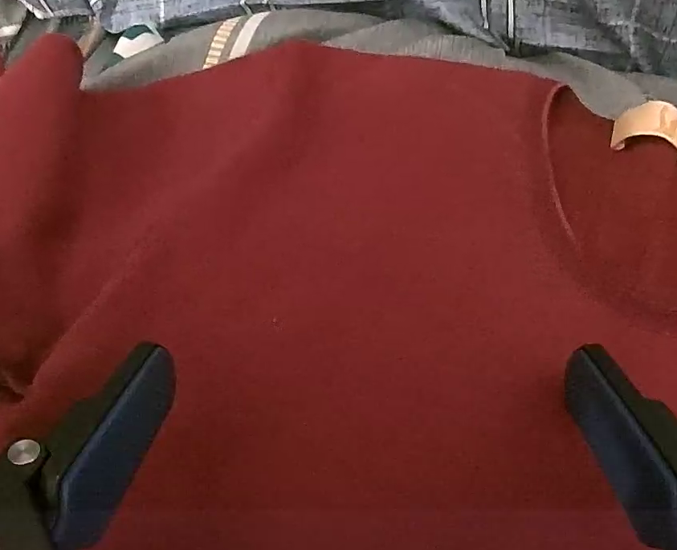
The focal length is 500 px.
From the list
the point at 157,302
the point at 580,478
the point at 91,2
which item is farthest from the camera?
the point at 91,2

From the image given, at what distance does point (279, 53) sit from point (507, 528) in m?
0.166

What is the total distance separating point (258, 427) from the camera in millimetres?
118

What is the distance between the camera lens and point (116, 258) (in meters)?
0.145

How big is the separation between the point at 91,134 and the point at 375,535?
16.5cm

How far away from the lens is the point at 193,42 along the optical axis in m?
0.201

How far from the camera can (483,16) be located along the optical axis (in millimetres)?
198

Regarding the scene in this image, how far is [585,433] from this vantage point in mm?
98

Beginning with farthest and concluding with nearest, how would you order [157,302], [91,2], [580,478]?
1. [91,2]
2. [157,302]
3. [580,478]

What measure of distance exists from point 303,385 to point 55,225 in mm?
101

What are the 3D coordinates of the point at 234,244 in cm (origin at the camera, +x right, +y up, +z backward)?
(-3.0, 0.8, -14.1)

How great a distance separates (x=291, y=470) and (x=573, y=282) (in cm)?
8.7

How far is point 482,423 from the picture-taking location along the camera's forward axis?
0.113m

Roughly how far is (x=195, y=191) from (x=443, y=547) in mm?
123

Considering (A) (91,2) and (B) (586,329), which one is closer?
(B) (586,329)

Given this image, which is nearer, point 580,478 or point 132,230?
point 580,478

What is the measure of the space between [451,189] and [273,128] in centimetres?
6.0

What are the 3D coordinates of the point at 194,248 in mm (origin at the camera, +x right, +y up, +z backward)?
(-42, 7, -142)

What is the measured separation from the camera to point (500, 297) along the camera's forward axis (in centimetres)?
12.6

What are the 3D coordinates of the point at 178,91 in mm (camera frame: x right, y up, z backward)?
(-62, 69, -173)

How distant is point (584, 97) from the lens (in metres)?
0.171

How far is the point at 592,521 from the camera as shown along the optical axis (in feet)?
0.317
